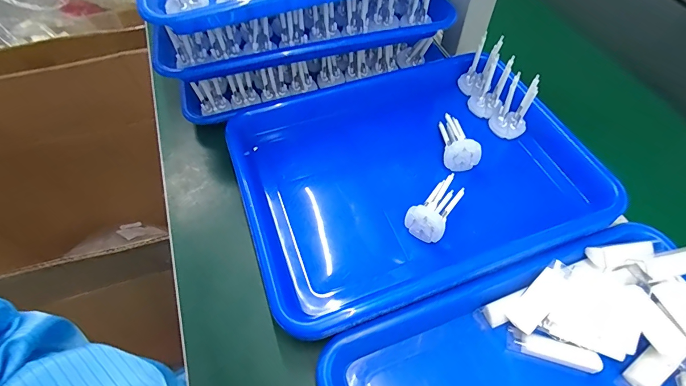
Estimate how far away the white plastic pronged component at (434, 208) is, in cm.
34.4
